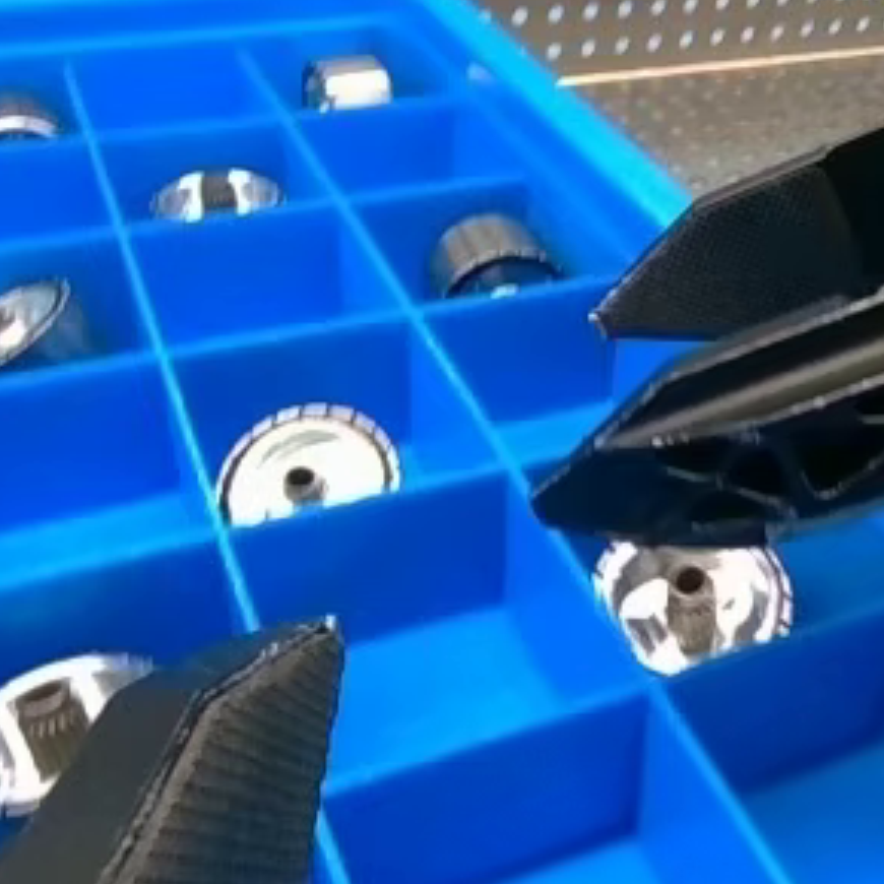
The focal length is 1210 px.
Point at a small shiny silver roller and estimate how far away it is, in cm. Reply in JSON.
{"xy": [486, 254], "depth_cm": 27.3}
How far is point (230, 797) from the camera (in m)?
0.079
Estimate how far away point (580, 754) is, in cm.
17.7
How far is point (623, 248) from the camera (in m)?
0.263
